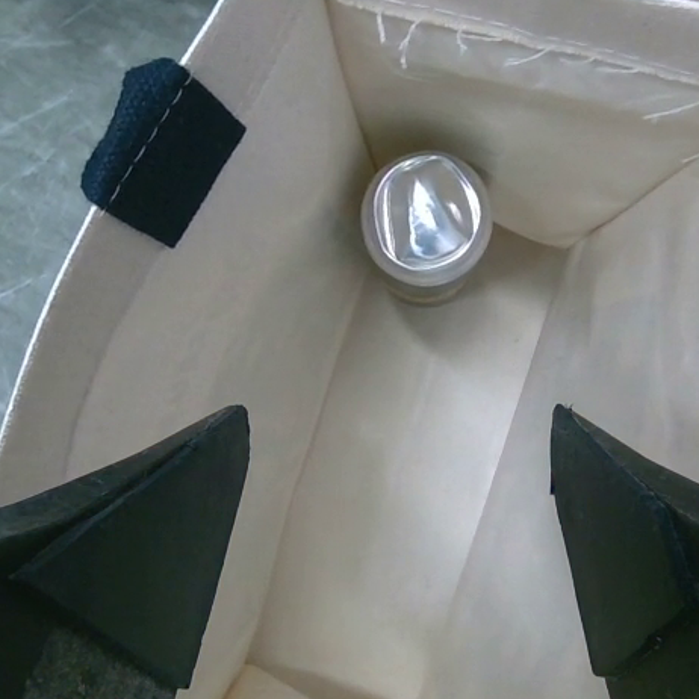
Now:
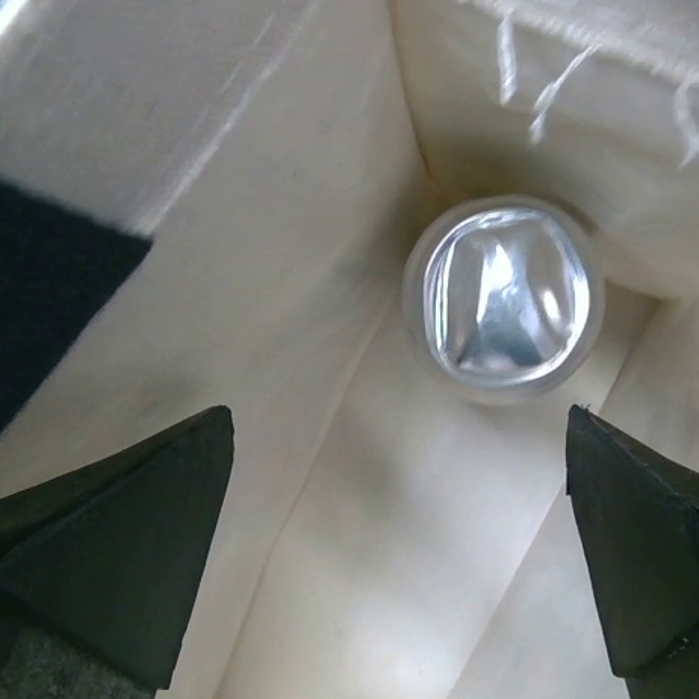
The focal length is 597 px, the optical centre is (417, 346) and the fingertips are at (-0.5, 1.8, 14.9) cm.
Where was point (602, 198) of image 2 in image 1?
[483, 148]
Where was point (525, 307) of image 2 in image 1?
[439, 214]
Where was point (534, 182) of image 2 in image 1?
[440, 145]
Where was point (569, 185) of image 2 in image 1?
[462, 144]
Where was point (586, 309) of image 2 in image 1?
[478, 215]
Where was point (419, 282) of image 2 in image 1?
[371, 213]
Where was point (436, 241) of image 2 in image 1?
[378, 183]
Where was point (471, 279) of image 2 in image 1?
[403, 200]
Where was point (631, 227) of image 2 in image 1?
[509, 168]
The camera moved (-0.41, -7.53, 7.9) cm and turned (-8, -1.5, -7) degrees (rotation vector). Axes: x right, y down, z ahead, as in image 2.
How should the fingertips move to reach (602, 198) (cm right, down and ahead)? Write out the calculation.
Same point in image 1: (483, 148)
Lens distortion: small
Corrected for the turn = (483, 148) rotated by (8, 1.5, 7) degrees = (534, 61)
Disparity in y = 61 - 198 = -137 px
Pixels from centre = 61 - 346 = -285 px
Depth = (focal length * move down - pixels from centre * move ahead) / disparity = (597 * (-7.53) - (-285) * 7.9) / (-137) = (-4495.41 - (-2251.5)) / (-137) = -2243.91 / (-137) = 16.4 cm
Right of the camera = (x - centre x) * depth / focal length = (602 - 417) * 16.4 / 597 = 5.1 cm
Down from the camera = (y - centre y) * depth / focal length = (198 - 346) * 16.4 / 597 = -4.1 cm
From the fingertips = (right, down, depth) - fingertips = (5.1, -4.1, 16.4) - (-0.5, 1.8, 14.9) = (5.6, -5.9, 1.5) cm
Would the fingertips close on that exact spot? no
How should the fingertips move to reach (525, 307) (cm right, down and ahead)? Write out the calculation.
Same point in image 1: (439, 214)
Lens distortion: small
Corrected for the turn = (439, 214) rotated by (8, 1.5, 7) degrees = (478, 128)
Disparity in y = 128 - 307 = -179 px
Pixels from centre = 128 - 346 = -218 px
Depth = (focal length * move down - pixels from centre * move ahead) / disparity = (597 * (-7.53) - (-218) * 7.9) / (-179) = (-4495.41 - (-1722.2)) / (-179) = -2773.21 / (-179) = 15.5 cm
Right of the camera = (x - centre x) * depth / focal length = (525 - 417) * 15.5 / 597 = 2.8 cm
Down from the camera = (y - centre y) * depth / focal length = (307 - 346) * 15.5 / 597 = -1.0 cm
From the fingertips = (right, down, depth) - fingertips = (2.8, -1.0, 15.5) - (-0.5, 1.8, 14.9) = (3.3, -2.8, 0.6) cm
Would the fingertips close on that exact spot? no
